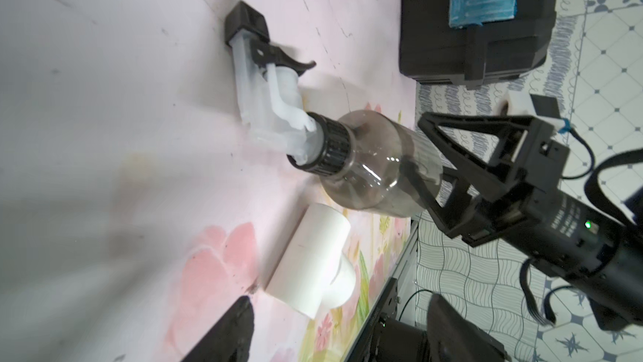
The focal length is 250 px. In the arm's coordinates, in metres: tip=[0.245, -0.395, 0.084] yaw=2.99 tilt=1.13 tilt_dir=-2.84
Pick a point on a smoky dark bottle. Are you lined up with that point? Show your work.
Smoky dark bottle: at (373, 170)
Where the gripper would land if lowered straight down: (220, 268)
Gap right in the image ≈ 0.063 m
Gap up in the image ≈ 0.045 m
Image right, in the arm's axes = (cos(yaw), sin(yaw)) = (cos(2.99), sin(2.99)) = (-0.989, 0.151)
Image up, in the arm's axes = (-sin(yaw), cos(yaw)) = (-0.151, -0.989)
Move = gap right · image right + gap up · image up = 0.063 · (-0.989, 0.151) + 0.045 · (-0.151, -0.989) = (-0.069, -0.035) m
New position = tip + move = (0.245, -0.395) + (-0.069, -0.035) = (0.176, -0.430) m
Distance to move = √((-0.069)² + (-0.035)²) = 0.077 m
Lined up (within 0.02 m)? 0.077 ≥ 0.02, so no
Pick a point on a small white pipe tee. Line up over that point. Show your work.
Small white pipe tee: at (317, 259)
Where the gripper would land if lowered straight down: (220, 268)
Gap right in the image ≈ 0.046 m
Gap up in the image ≈ -0.007 m, after correcting for the viewing angle (in raw pixels, the point is above the landing spot)
Image right, in the arm's axes = (cos(yaw), sin(yaw)) = (cos(2.99), sin(2.99)) = (-0.989, 0.151)
Image up, in the arm's axes = (-sin(yaw), cos(yaw)) = (-0.151, -0.989)
Move = gap right · image right + gap up · image up = 0.046 · (-0.989, 0.151) + (-0.007) · (-0.151, -0.989) = (-0.044, 0.014) m
New position = tip + move = (0.245, -0.395) + (-0.044, 0.014) = (0.201, -0.381) m
Distance to move = √((-0.044)² + 0.014²) = 0.046 m
Lined up before moving (within 0.02 m)? 0.046 ≥ 0.02, so no
